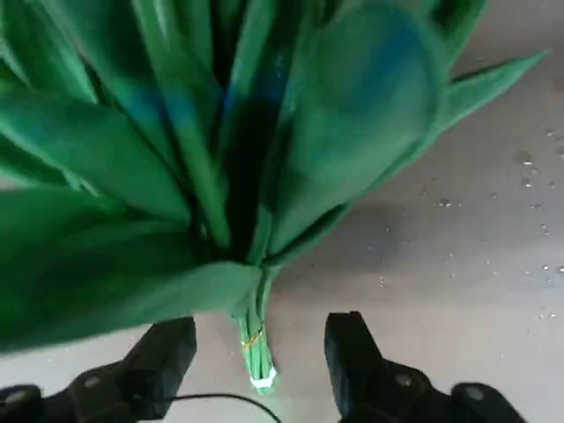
[request] Need the closer of point (441, 337) and point (278, 411) to the camera.
[reply] Point (441, 337)
[request] Along the viewing direction, how far away is point (471, 166), in inches?
[reply] 5.2 inches
[request] Who's closer to the camera, point (332, 302) or point (472, 195)?
[reply] Point (472, 195)
[request] Depth to point (444, 302), please. Measure in inches.
[reply] 7.6 inches
